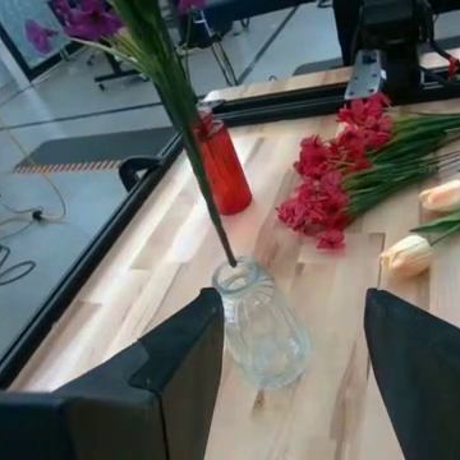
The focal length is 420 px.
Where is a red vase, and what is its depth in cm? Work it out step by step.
Pixel: (219, 153)
Endpoints: (203, 110), (237, 211)
Span in the image = √((237 - 203)² + (211 - 110)²) = 107 px
Real span ≈ 13.4 cm
Distance from the camera = focal length · real span / span in the image = 420 · 13.4 / 107 = 52.6 cm
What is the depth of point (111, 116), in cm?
348.8
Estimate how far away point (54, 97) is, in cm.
447.8
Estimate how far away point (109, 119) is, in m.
3.48
